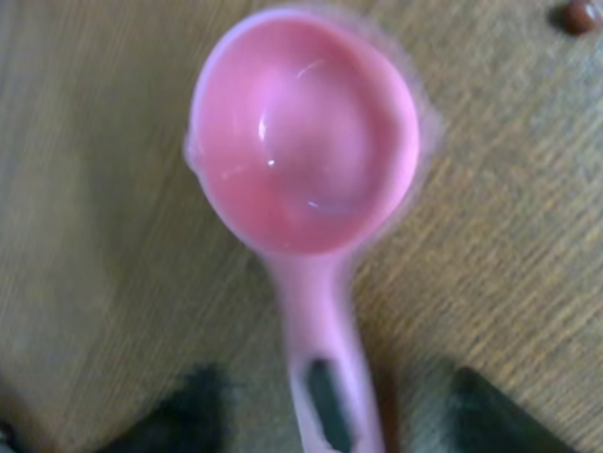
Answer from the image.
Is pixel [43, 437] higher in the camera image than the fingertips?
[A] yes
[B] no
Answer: B
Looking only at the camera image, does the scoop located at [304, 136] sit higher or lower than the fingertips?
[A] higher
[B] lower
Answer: A
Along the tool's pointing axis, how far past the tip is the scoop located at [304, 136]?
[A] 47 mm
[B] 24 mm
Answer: B
